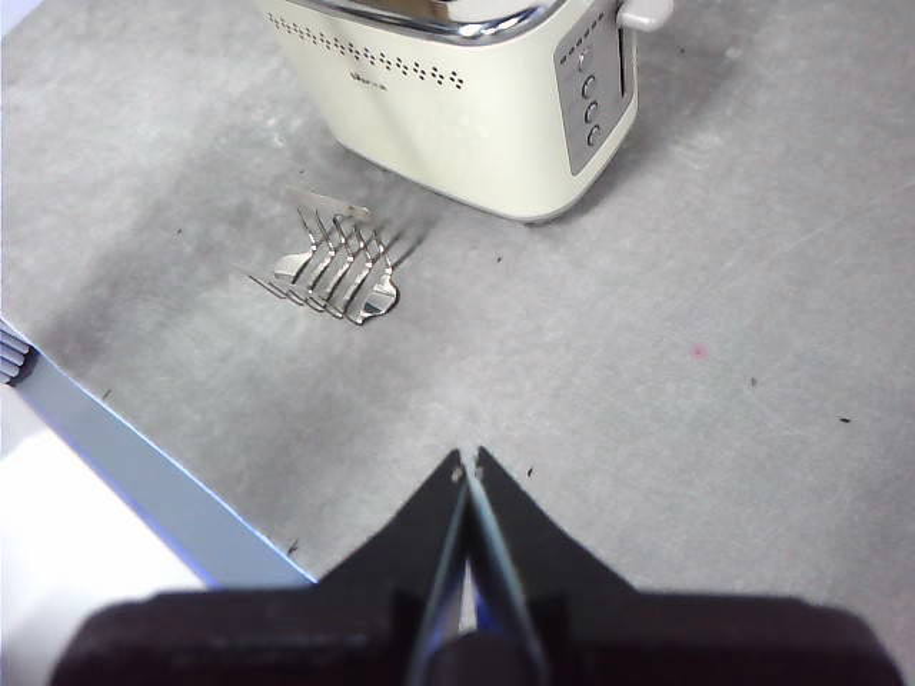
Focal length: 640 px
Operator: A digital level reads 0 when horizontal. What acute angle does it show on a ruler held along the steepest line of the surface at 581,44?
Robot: 89°
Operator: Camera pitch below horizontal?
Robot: 60°
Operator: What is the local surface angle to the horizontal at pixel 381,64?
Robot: 89°
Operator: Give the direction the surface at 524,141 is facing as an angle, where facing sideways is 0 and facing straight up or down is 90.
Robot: 0°
